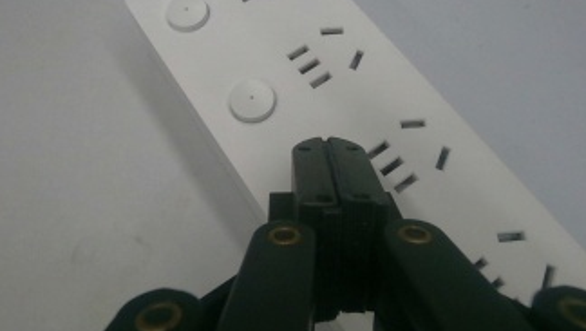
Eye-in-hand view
> checking depth order, the surface at 532,152 or the surface at 241,272 nearer the camera? Reply in plain English.
Looking at the surface at 532,152 and the surface at 241,272, the camera sits closer to the surface at 241,272.
> What depth does the camera see the surface at 51,26 at? Reply in plain English.
From the viewpoint of this photo, the surface at 51,26 is 169 millimeters away.
> Which one is farther, camera-wise: the surface at 250,94 or the surface at 26,76? Reply in plain English.
In terms of distance to the camera, between the surface at 250,94 and the surface at 26,76 the larger belongs to the surface at 26,76.
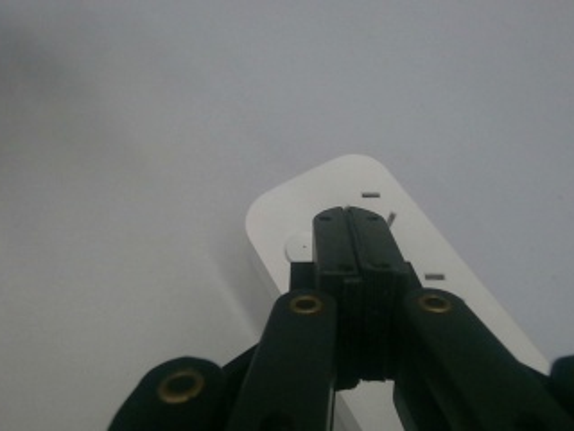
> checking depth order, the surface at 440,130 or the surface at 99,246 nearer the camera? Reply in plain English.
Looking at the surface at 440,130 and the surface at 99,246, the camera sits closer to the surface at 99,246.
> What depth does the camera see the surface at 153,275 at? Reply in plain English.
From the viewpoint of this photo, the surface at 153,275 is 181 millimeters away.
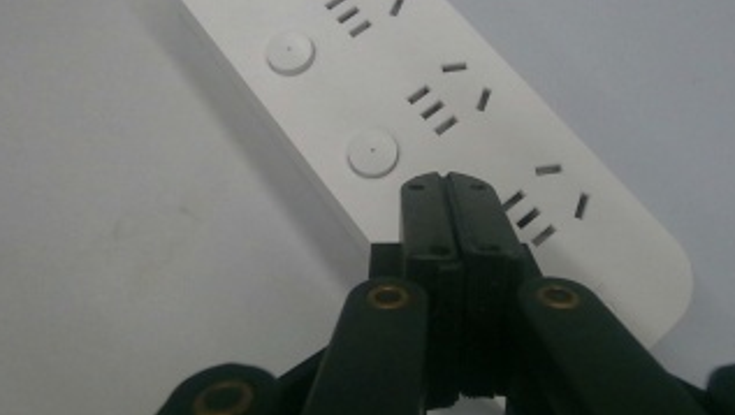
> checking depth order, the surface at 418,279 or the surface at 381,86 nearer the camera? Reply in plain English.
Looking at the surface at 418,279 and the surface at 381,86, the camera sits closer to the surface at 418,279.
> What depth does the camera see the surface at 309,98 at? Reply in plain English.
From the viewpoint of this photo, the surface at 309,98 is 152 millimeters away.
